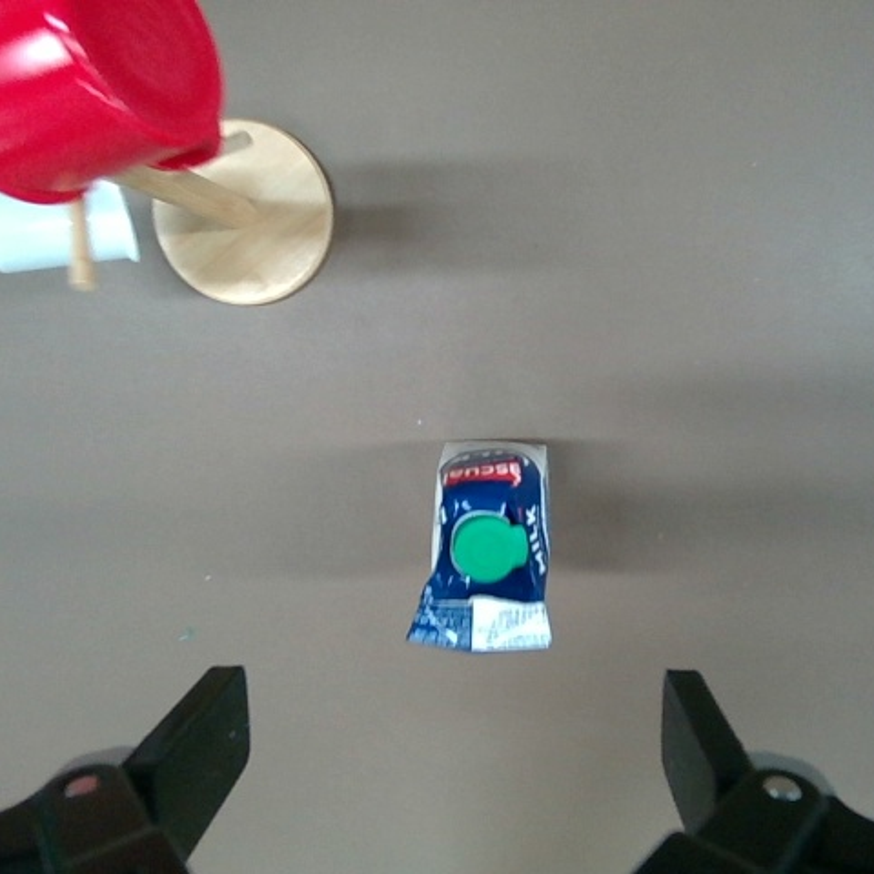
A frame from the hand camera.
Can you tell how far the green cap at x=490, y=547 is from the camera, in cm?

Around 33 cm.

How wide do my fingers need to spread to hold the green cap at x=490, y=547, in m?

Around 0.04 m.

